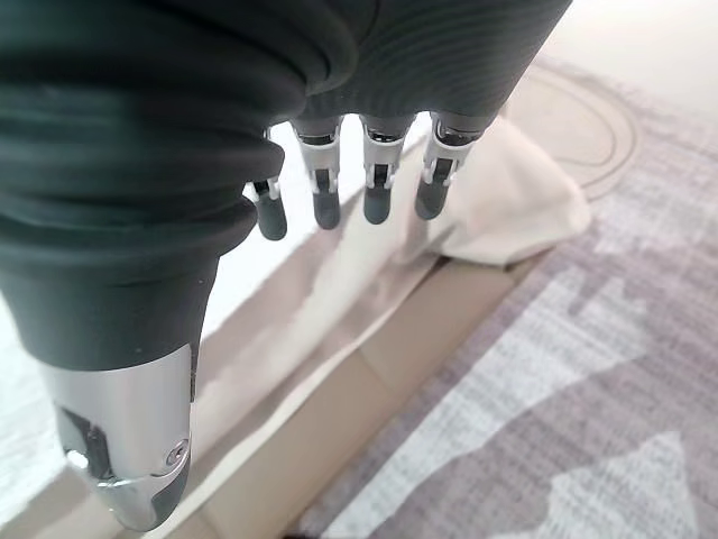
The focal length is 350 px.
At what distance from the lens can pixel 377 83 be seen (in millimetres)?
86

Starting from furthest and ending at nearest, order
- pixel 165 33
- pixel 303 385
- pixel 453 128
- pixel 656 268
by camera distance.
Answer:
pixel 656 268, pixel 303 385, pixel 453 128, pixel 165 33

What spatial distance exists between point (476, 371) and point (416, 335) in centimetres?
29.4

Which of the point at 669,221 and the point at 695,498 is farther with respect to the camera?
the point at 669,221

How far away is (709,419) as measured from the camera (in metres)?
0.575

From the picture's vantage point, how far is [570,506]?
531 millimetres

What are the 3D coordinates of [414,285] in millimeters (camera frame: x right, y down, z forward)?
(88, 1, 431)

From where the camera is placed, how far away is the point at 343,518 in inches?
21.20

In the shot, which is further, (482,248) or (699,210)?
(699,210)

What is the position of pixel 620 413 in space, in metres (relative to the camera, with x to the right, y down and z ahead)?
(0.463, 0.214, 0.590)

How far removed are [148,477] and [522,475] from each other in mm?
636

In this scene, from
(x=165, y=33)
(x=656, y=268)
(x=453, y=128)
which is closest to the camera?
(x=165, y=33)

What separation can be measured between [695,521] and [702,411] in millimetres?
176

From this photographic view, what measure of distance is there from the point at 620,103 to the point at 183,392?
4.164ft

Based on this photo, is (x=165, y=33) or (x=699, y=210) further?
(x=699, y=210)

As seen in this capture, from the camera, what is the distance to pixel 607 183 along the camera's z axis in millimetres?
822

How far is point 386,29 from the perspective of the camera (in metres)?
0.069

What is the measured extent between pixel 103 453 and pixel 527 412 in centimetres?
67.5

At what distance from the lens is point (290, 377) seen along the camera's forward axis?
0.343m

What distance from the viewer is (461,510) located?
538mm

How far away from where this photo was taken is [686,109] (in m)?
0.924

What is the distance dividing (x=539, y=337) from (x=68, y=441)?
2.430ft

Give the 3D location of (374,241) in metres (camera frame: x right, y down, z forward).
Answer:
(0.029, -0.039, 0.321)
